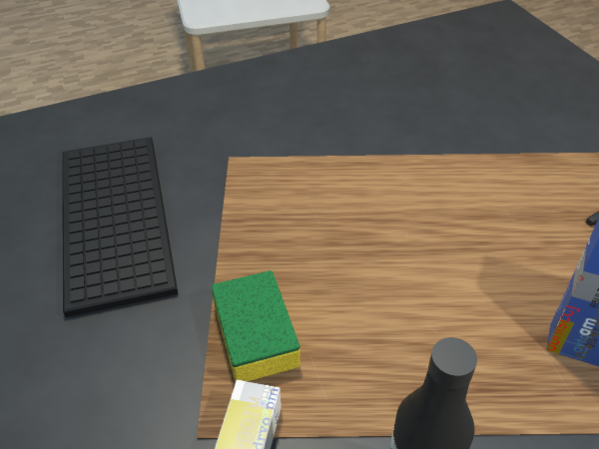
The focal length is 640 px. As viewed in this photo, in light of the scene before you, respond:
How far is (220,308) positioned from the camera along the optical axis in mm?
692

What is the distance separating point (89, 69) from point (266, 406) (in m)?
2.223

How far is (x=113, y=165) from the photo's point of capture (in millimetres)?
903

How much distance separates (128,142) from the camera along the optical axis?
939mm

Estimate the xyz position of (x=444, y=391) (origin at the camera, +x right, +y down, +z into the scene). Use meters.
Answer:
(0.099, 0.113, 0.431)

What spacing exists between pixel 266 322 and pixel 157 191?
0.947 feet

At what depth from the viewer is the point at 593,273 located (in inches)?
23.50

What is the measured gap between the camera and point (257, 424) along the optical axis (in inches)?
23.43

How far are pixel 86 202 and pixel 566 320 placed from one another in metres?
0.605

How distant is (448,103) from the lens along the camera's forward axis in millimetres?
1028

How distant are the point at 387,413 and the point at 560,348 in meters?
0.203

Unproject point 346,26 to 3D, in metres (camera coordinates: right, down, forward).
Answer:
(0.204, -0.852, 2.743)

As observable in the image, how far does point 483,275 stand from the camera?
2.527 ft

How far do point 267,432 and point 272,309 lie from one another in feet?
0.465

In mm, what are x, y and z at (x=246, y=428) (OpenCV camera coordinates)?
(-50, 190, 592)

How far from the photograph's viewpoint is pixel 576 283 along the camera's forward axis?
61.7cm

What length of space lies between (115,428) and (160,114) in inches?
21.13

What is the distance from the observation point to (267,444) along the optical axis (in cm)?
59.5
